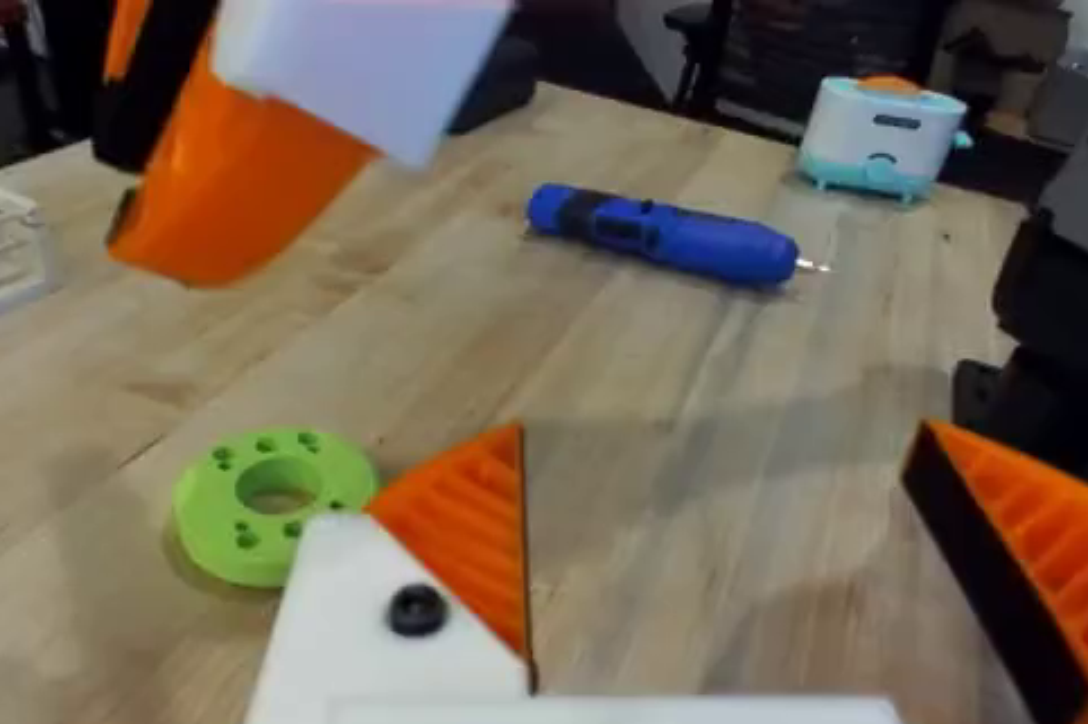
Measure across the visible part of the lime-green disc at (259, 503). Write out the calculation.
Real span ≈ 8.7 cm
Edge pixels: (197, 562), (332, 435)
Span in pixels = √((332 − 197)² + (562 − 435)²) = 185 px
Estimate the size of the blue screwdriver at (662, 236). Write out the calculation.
Real span ≈ 24.5 cm
Edge pixels: (526, 209), (827, 269)
Span in pixels = √((827 − 526)² + (269 − 209)²) = 307 px
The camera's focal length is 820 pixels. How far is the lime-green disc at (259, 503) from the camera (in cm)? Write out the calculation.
Depth = focal length × real span / span in pixels = 820 × 8.7 / 185 = 38.6 cm
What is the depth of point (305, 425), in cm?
43.1
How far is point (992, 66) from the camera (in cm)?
173.1
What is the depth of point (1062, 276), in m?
0.384
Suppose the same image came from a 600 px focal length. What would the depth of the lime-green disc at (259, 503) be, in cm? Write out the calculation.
Depth = focal length × real span / span in pixels = 600 × 8.7 / 185 = 28.2 cm
